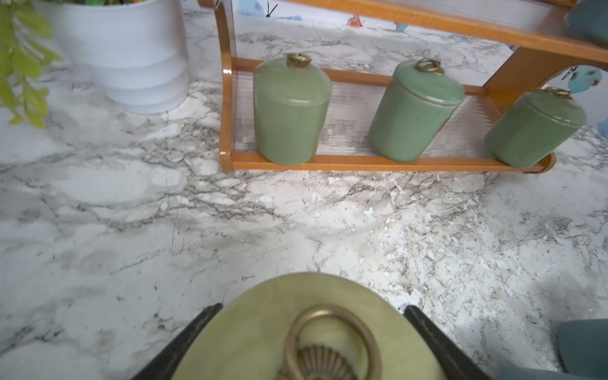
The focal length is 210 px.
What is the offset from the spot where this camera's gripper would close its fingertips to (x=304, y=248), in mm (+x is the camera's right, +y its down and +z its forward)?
(-3, 4, 131)

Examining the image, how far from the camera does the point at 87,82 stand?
0.27 m

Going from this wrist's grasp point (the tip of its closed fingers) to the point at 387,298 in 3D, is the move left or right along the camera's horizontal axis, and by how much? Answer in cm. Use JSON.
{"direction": "right", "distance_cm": 8.2}

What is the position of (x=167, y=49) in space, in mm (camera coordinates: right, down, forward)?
(-143, -138, 218)

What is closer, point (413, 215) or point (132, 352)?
point (132, 352)

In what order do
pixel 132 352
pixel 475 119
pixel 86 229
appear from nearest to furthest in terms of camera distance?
pixel 132 352 → pixel 86 229 → pixel 475 119

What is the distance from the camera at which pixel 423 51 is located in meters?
0.49

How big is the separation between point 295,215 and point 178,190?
129mm

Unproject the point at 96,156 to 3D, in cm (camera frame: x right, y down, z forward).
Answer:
(-22.7, -3.7, 23.0)

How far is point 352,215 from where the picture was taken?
257 millimetres

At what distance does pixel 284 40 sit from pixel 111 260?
0.41 metres

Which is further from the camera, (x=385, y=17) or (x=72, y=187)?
(x=72, y=187)

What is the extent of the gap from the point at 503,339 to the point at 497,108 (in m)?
0.36

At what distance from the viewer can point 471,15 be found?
0.641 ft

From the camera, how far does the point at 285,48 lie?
15.47 inches

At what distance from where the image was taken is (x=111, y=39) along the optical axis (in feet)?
0.60

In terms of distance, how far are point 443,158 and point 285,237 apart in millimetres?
246

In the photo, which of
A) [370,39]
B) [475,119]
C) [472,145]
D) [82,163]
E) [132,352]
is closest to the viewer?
[132,352]

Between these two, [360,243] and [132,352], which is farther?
[360,243]

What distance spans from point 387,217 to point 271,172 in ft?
0.50

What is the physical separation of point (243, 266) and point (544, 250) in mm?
391

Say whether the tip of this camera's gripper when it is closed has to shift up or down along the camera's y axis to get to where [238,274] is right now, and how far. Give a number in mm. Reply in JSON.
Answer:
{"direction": "down", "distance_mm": 22}

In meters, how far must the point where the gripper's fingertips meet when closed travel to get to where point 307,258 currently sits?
0.13

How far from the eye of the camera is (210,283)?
0.19 metres

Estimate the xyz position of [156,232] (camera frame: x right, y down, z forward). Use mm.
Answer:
(-145, 36, 206)

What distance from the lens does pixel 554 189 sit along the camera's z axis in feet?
1.15

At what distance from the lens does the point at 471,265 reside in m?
0.26
